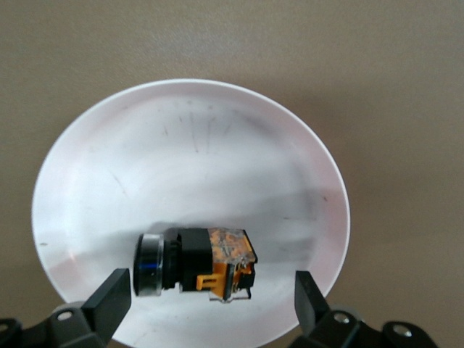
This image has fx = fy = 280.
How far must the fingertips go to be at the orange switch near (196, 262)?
19 mm

